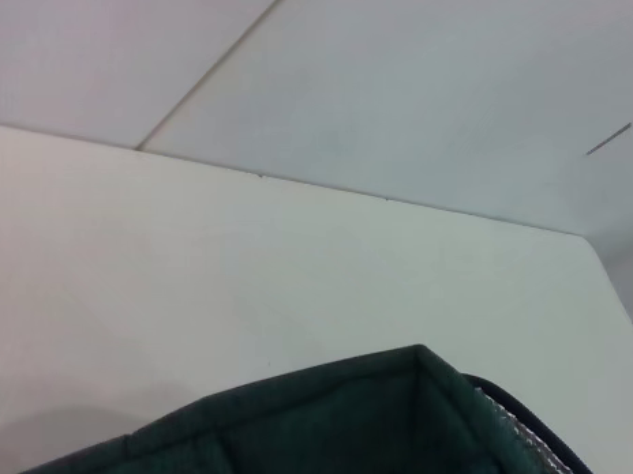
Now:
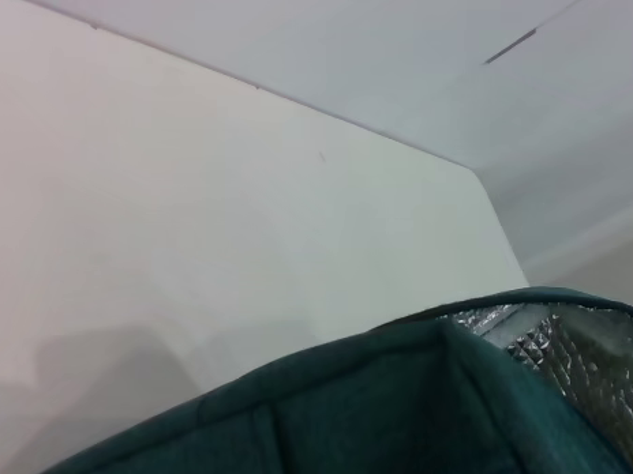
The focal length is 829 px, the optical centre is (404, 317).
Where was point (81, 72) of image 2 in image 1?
[253, 215]
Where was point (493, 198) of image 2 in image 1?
[607, 257]
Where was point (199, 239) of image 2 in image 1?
[344, 336]
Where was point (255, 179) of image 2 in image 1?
[387, 278]
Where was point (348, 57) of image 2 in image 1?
[462, 167]
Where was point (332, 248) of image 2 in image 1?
[452, 330]
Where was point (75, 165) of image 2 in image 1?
[252, 291]
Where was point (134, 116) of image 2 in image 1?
[293, 243]
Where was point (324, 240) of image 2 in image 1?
[445, 323]
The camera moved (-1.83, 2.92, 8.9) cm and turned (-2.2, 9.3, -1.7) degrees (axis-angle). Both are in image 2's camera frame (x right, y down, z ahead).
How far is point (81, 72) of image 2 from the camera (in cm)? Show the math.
Same point in image 1: (253, 215)
Lens distortion: small
With the camera's turn undone = (253, 215) rotated by (2.2, -9.3, 1.7) degrees = (111, 170)
Shift in y = 170 - 72 = 98 px
Pixels from centre = 170 - 317 = -147 px
Depth = (focal length * move down - pixels from centre * move ahead) / shift = (829 * 2.92 - (-147) * 8.9) / 98 = (2420.68 - (-1308.3)) / 98 = 3728.98 / 98 = 38.1 cm
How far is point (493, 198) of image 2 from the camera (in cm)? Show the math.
Same point in image 1: (607, 257)
Lens distortion: small
With the camera's turn undone = (607, 257) rotated by (2.2, -9.3, 1.7) degrees = (471, 231)
Shift in y = 231 - 198 = 33 px
Pixels from centre = 231 - 317 = -86 px
Depth = (focal length * move down - pixels from centre * move ahead) / shift = (829 * 2.92 - (-86) * 8.9) / 33 = (2420.68 - (-765.4)) / 33 = 3186.08 / 33 = 96.5 cm
